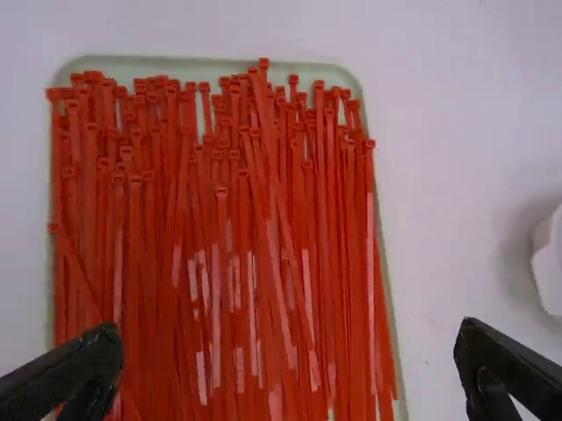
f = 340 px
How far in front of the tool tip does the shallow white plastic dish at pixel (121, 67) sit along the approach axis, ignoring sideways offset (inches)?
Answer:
For the fingertips to be even with the shallow white plastic dish at pixel (121, 67), the arm must advance 9.5 in.
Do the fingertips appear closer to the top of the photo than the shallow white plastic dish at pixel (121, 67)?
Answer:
No.
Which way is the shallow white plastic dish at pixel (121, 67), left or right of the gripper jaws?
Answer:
To line up with the shallow white plastic dish at pixel (121, 67), the gripper must shift left.
